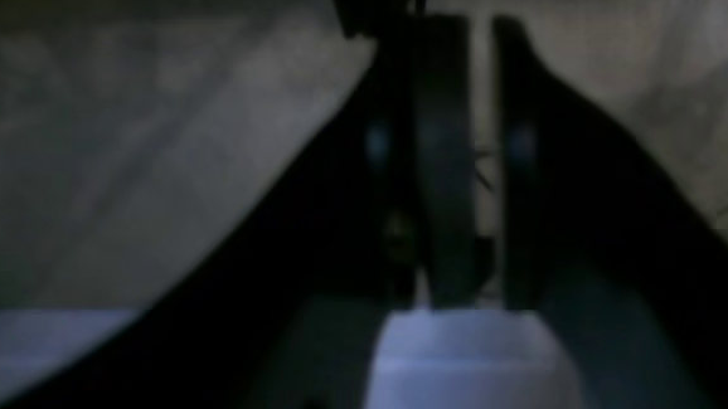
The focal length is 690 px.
> At what distance from the camera does the spot at pixel [43, 23] appear in centimeters?
78.7
> Determine whether the spot at pixel [5, 118] or the spot at pixel [707, 66] is closer to the camera.
spot at pixel [707, 66]
> quick q: the spot at pixel [695, 5] under 40cm from the cam? Answer yes or no.
no
